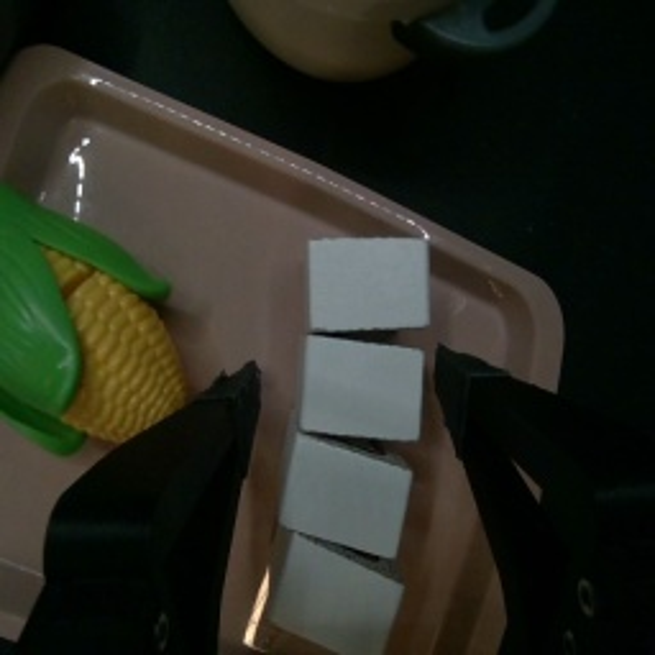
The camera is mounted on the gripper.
> How much extra distance from the camera does the pink tray near column 500, row 308 have compared with the point at column 402, row 374?
0.041 metres.
> ok so the point at column 500, row 62 and the point at column 571, row 466, which one is further away from the camera in this shot
The point at column 500, row 62.
> At what distance from the camera does the point at column 374, row 377 appear?
0.125 metres.
